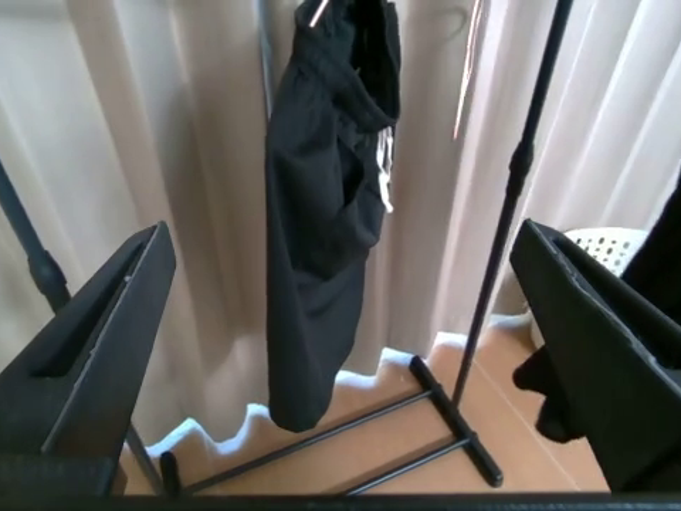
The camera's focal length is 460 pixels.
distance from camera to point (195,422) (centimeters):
122
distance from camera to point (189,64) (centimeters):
69
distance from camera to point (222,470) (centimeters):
119
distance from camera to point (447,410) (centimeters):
130
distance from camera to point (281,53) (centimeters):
69
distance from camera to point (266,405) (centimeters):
131
